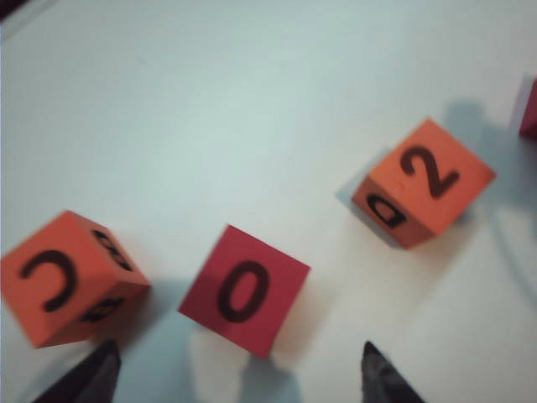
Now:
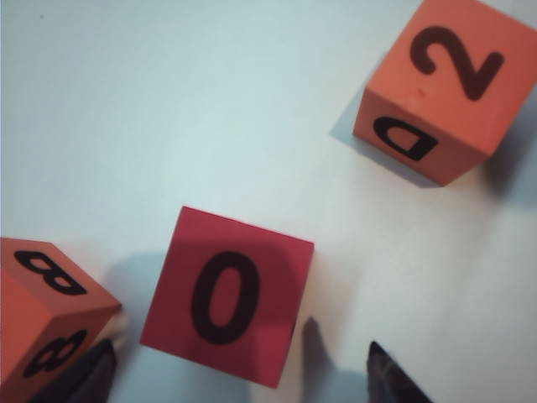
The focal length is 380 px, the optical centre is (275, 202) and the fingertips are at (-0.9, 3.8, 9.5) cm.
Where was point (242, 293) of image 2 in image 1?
[255, 291]
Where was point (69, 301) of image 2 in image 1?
[124, 273]
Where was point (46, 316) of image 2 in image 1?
[113, 278]
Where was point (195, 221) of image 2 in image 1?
[233, 235]
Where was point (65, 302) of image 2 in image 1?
[123, 273]
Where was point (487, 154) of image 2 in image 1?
[436, 234]
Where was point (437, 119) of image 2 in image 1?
[409, 205]
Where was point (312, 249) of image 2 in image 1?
[309, 272]
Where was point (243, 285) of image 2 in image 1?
[257, 286]
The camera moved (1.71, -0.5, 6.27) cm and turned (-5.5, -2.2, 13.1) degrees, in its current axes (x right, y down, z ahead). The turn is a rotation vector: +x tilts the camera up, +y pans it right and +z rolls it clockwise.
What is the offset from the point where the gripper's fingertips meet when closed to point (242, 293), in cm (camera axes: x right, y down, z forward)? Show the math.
Match in image 1: (255, 291)
Lens distortion: small
Corrected for the turn = (255, 291) rotated by (5.5, 2.2, -13.1) degrees = (286, 254)
Disparity in x = 286 - 242 = 44 px
Pixels from centre = 286 - 275 = 11 px
Depth = (focal length × move right - pixels from centre × move ahead) / disparity = (380 × 1.71 - 11 × 6.27) / 44 = (649.8 - 68.97) / 44 = 580.83 / 44 = 13.2 cm
Right of the camera = (x - centre x) × depth / focal length = (242 - 275) × 13.2 / 380 = -1.1 cm
Down from the camera = (y - centre y) × depth / focal length = (293 - 202) × 13.2 / 380 = 3.2 cm
Offset = (right, down, depth) - fingertips = (-1.1, 3.2, 13.2) - (-0.9, 3.8, 9.5) = (-0.2, -0.6, 3.7) cm
If I closed now, would that point be between the fingertips? no
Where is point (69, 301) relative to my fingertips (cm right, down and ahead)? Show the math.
Match in image 1: (124, 273)
Lens distortion: small
Corrected for the turn = (124, 273) rotated by (5.5, 2.2, -13.1) degrees = (158, 265)
Disparity in x = 158 - 69 = 89 px
Pixels from centre = 158 - 275 = -117 px
Depth = (focal length × move right - pixels from centre × move ahead) / disparity = (380 × 1.71 - (-117) × 6.27) / 89 = (649.8 - (-733.59)) / 89 = 1383.39 / 89 = 15.5 cm
Right of the camera = (x - centre x) × depth / focal length = (69 - 275) × 15.5 / 380 = -8.4 cm
Down from the camera = (y - centre y) × depth / focal length = (301 - 202) × 15.5 / 380 = 4.0 cm
Offset = (right, down, depth) - fingertips = (-8.4, 4.0, 15.5) - (-0.9, 3.8, 9.5) = (-7.5, 0.2, 6.0) cm
If I closed now, would that point be between the fingertips? no
